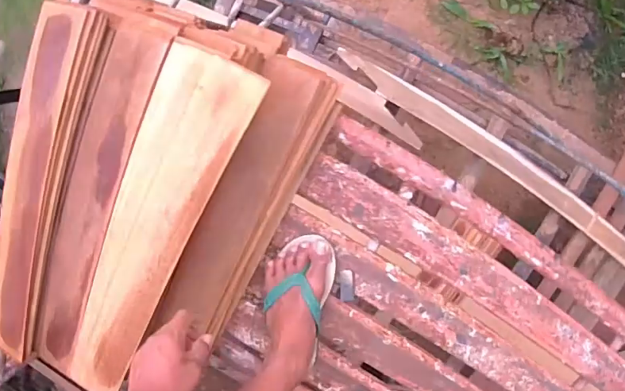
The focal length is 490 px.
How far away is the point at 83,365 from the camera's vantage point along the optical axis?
26.73 inches

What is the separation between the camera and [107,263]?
2.078ft

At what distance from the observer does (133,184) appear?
59.9 cm

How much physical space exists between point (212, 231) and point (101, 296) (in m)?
0.188

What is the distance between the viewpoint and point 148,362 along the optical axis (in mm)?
506

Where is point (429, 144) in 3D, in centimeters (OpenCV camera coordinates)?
(55.2, -25.5, 226.5)

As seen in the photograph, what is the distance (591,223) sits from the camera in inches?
68.74

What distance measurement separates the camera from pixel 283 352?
2.270 ft

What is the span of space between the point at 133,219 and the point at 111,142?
10.6 cm

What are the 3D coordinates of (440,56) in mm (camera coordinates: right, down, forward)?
(521, -582, 1903)

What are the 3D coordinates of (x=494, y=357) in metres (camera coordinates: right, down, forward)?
(0.291, 0.239, 0.699)

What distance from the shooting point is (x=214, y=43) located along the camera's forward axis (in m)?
0.578

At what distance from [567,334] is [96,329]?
2.375ft

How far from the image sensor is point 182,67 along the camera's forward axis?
1.805 ft

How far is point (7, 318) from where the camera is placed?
63.7cm

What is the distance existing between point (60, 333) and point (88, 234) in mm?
192
